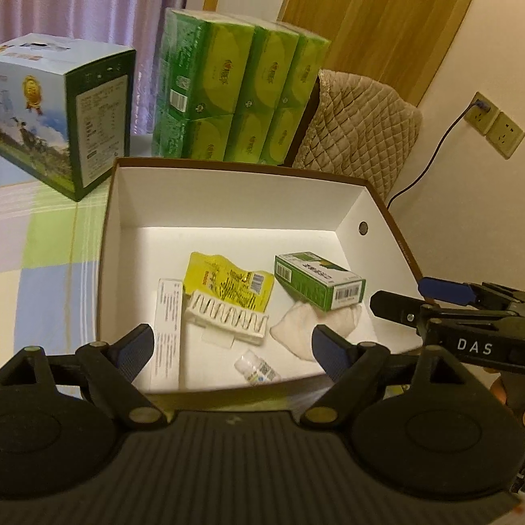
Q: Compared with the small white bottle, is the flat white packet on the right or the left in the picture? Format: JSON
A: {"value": "left"}
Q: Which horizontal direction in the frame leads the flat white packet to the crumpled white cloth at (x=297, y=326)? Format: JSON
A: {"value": "right"}
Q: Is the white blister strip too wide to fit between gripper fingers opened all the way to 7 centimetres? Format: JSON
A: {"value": false}
